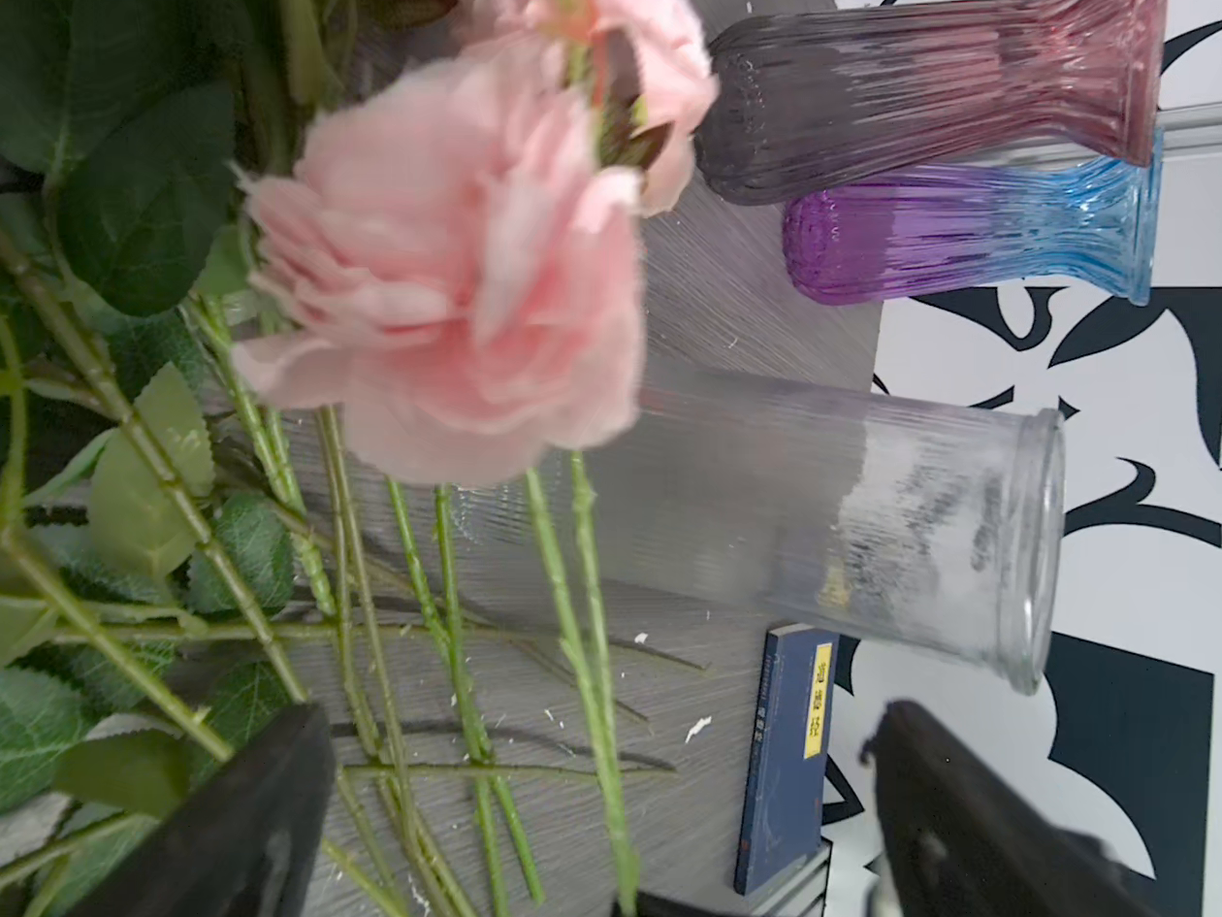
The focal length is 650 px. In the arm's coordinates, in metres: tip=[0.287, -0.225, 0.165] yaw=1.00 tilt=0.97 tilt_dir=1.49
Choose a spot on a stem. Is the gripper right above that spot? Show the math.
Stem: at (56, 851)
Spot straight below the gripper: (203, 557)
Gap right in the image: about -0.030 m
Gap up in the image: about -0.064 m
Image right, in the arm's axes = (cos(yaw), sin(yaw)) = (cos(1.00), sin(1.00)) = (0.540, 0.841)
Image up, in the arm's axes = (-sin(yaw), cos(yaw)) = (-0.841, 0.540)
Move = gap right * image right + gap up * image up = -0.030 * (0.540, 0.841) + (-0.064) * (-0.841, 0.540) = (0.038, -0.060) m
Goal = tip + move = (0.287, -0.225) + (0.038, -0.060) = (0.325, -0.285) m
Distance to move = sqrt(0.038^2 + (-0.060)^2) = 0.071 m
Lined up (within 0.02 m)? 0.071 >= 0.02, so no
